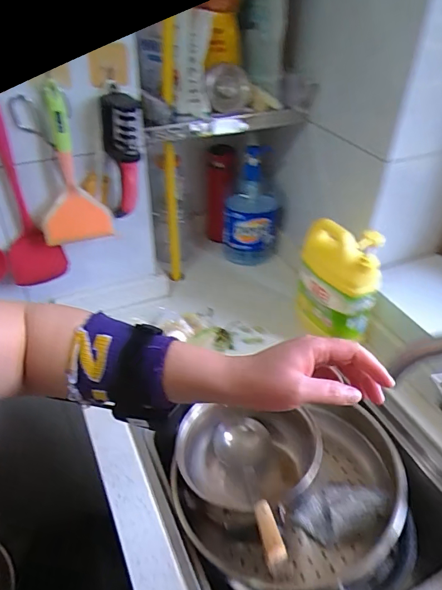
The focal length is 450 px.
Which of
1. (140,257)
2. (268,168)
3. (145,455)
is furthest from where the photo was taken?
(268,168)

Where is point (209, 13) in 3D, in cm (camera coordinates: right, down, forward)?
(-2.2, -54.4, 86.4)

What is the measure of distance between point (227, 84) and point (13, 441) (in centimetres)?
89.7

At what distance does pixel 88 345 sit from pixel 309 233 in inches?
20.05

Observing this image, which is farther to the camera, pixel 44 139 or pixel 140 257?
pixel 140 257

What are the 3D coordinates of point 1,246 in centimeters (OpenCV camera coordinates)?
(-37.6, -8.3, 76.6)

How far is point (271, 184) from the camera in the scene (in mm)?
1026

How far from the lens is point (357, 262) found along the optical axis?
2.338ft

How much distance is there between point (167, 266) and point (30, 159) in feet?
1.40

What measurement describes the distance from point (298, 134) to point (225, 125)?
15.1 cm

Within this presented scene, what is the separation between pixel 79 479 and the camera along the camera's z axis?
1.02 metres

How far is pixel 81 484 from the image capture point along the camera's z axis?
1.02 metres

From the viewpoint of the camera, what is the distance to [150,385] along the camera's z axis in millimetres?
412

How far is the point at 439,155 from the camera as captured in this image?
2.442ft

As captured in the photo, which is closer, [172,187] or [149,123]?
[149,123]

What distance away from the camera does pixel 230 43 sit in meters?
0.88

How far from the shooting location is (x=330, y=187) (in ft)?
3.15

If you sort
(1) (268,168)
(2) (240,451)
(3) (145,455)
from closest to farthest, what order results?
(3) (145,455) < (2) (240,451) < (1) (268,168)

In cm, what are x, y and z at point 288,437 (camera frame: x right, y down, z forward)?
(11.8, 24.8, 77.6)

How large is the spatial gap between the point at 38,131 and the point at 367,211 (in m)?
0.64

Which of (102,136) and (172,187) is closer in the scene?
(102,136)

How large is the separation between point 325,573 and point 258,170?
0.79 metres

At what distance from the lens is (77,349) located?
1.367 feet
